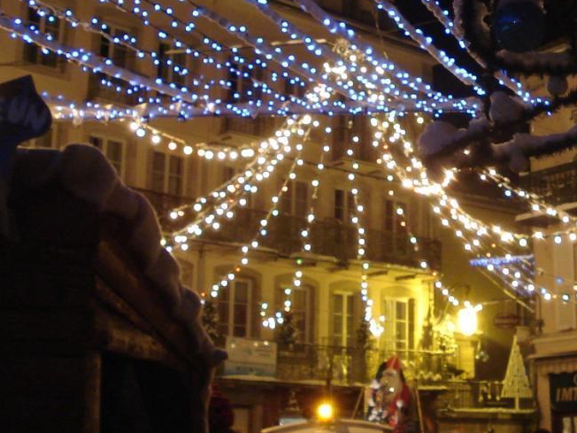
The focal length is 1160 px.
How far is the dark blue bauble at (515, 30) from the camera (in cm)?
572.7
